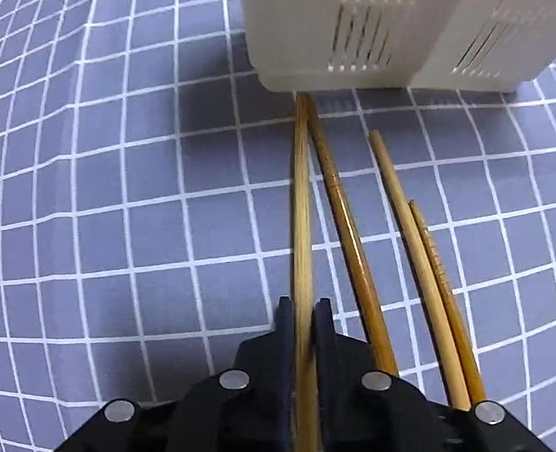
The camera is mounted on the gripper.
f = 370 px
Q: Depth-wise, which is further back, the checked table at 80,212 or the surface at 421,38?
A: The checked table at 80,212.
Q: Tell me the distance from the viewpoint to the surface at 42,318. No need to be exact. Don't use digits.
A: Five inches.
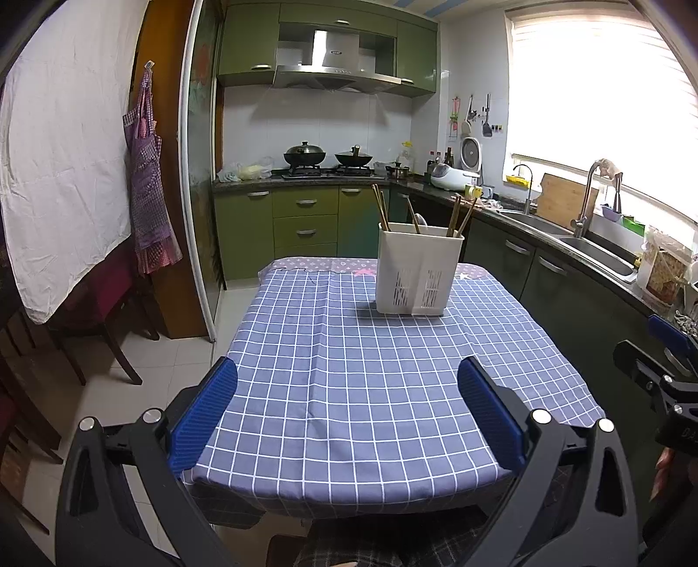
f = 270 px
Q: Depth-wise, which is further back, the utensil caddy at 419,272 or the bench at 349,392?
A: The utensil caddy.
Q: Tell me the distance from the viewpoint to the surface at 522,360. No need to be exact. Don't use digits.
A: Fifteen inches.
